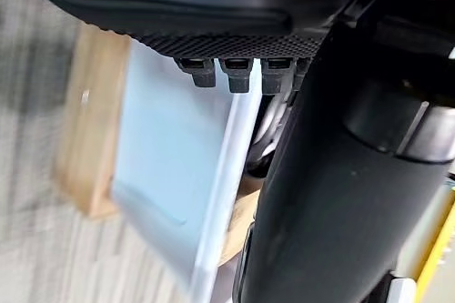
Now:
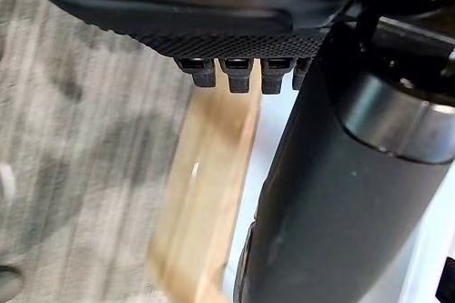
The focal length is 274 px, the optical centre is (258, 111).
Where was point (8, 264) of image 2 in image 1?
out of view
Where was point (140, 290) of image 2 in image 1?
[50, 203]
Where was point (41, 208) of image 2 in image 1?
out of view
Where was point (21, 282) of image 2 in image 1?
out of view
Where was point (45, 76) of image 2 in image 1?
out of view
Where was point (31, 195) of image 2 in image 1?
out of view
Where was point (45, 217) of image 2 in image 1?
out of view
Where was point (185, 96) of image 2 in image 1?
hidden
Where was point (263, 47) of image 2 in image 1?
on the gripper
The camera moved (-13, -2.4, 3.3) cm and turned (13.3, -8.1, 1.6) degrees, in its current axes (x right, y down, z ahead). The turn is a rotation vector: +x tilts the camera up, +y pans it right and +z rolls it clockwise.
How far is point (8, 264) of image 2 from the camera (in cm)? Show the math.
In image 1: out of view, so can't triangulate
Depth by eye ≈ 45.6 cm
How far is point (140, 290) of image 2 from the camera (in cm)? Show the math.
In image 1: (50, 203)
Lens distortion: small
Without the rotation = (50, 203) rotated by (-13.3, 8.1, -1.6) degrees = (91, 274)
Disparity in x = 91 − 140 = -49 px
Pixels from centre = 91 − 258 = -167 px
Depth = (focal length × move right − pixels from centre × move ahead) ÷ disparity = (274 × (-13) − (-167) × 3.3) ÷ (-49) = (-3562 − (-551.1)) ÷ (-49) = -3010.9 ÷ (-49) = 61.4 cm
